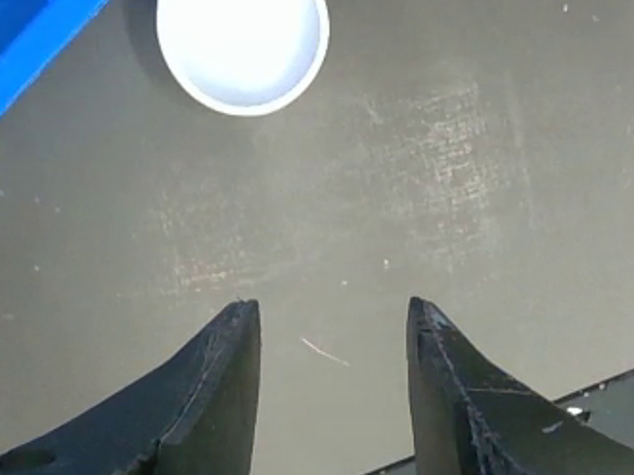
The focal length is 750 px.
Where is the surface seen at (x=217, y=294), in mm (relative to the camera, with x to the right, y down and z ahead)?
(-44, 25, 331)

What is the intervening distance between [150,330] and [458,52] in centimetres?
18.3

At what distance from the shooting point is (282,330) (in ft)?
1.12

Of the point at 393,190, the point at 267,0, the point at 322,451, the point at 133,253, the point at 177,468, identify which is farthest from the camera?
the point at 322,451

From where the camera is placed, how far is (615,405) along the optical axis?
1.298ft

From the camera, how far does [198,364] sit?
108 mm

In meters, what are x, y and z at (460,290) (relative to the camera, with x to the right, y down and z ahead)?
(0.069, 0.025, 0.360)

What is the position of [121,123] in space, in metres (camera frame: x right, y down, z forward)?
(-0.080, -0.046, 0.305)

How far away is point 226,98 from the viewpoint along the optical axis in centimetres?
29.2

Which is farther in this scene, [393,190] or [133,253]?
[393,190]

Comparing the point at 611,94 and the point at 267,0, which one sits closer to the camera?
the point at 267,0

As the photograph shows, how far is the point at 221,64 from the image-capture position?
29.2 cm

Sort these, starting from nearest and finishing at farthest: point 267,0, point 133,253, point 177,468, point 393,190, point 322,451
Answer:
point 177,468 < point 267,0 < point 133,253 < point 393,190 < point 322,451

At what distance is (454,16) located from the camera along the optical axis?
12.88 inches

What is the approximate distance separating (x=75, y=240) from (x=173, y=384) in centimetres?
22.7

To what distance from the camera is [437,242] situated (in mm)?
351

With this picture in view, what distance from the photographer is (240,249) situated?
0.33 m

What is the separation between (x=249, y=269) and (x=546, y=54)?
168 millimetres

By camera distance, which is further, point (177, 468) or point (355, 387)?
point (355, 387)

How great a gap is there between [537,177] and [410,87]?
0.08 metres

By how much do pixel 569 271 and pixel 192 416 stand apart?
0.32 m

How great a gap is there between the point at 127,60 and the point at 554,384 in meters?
0.26

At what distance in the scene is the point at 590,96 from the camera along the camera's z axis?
35.2 cm
